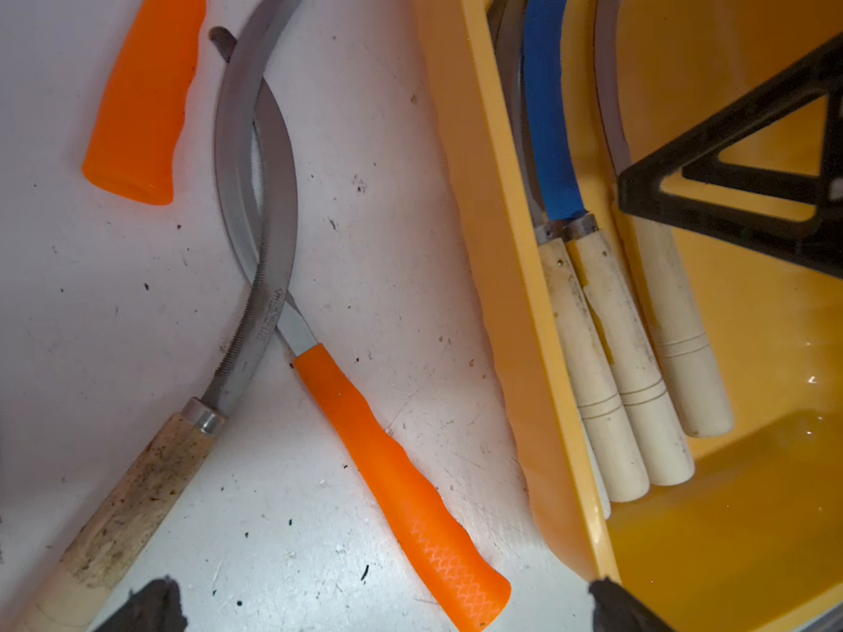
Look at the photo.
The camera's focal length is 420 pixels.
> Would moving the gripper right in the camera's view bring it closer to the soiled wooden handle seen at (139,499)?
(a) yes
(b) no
b
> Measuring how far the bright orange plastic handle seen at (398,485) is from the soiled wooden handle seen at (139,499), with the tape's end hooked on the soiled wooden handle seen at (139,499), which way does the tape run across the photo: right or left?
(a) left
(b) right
b
